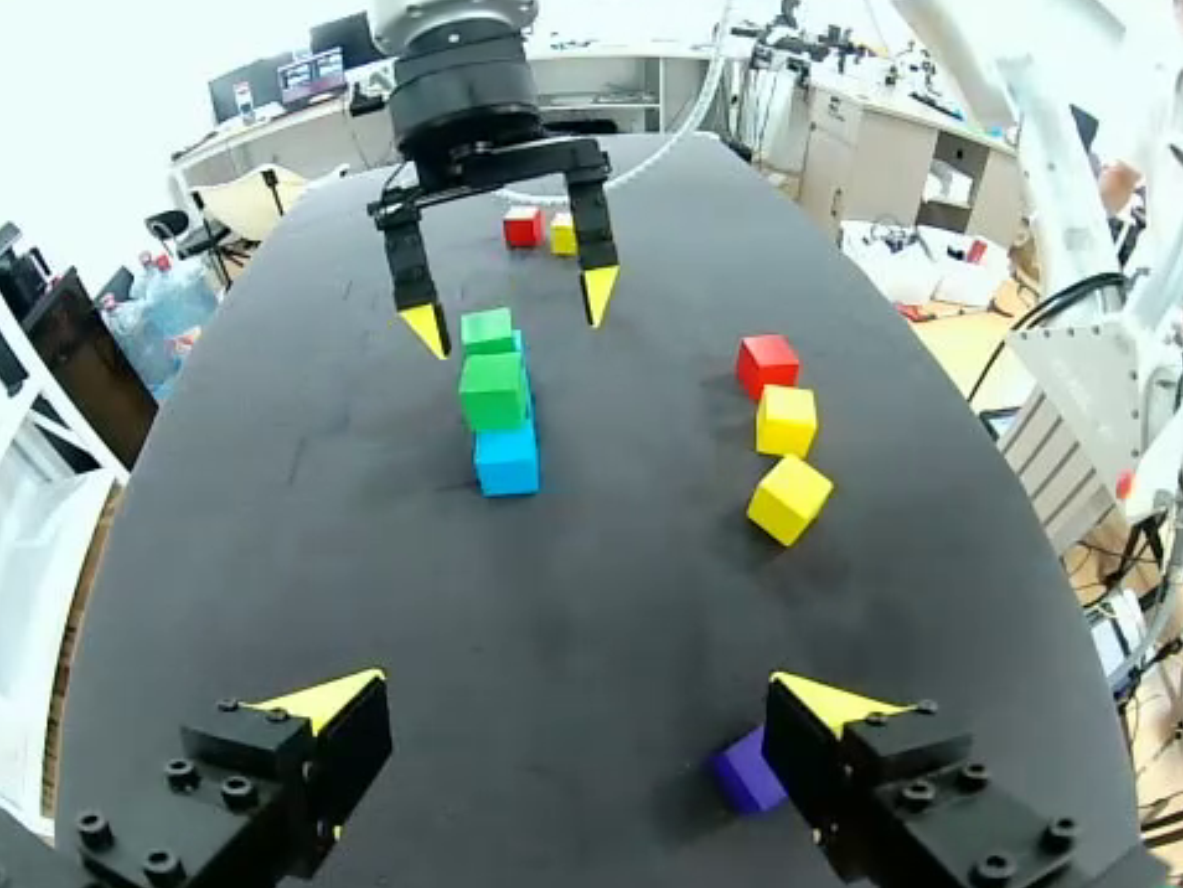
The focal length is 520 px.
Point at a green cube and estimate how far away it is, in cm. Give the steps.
Location: (492, 385)
Edge pixels: (489, 356), (498, 430)
Apparent size = √((498 - 489)² + (430 - 356)²) = 75 px
Actual size ≈ 4.0 cm
Distance = focal length × actual size / apparent size = 520 × 4.0 / 75 = 27.7 cm
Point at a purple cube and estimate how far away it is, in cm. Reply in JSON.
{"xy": [745, 777], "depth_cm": 17.0}
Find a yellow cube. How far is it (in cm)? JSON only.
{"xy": [789, 497], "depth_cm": 24.6}
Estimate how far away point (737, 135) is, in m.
2.26
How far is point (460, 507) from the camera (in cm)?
28.8
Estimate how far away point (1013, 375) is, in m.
1.46
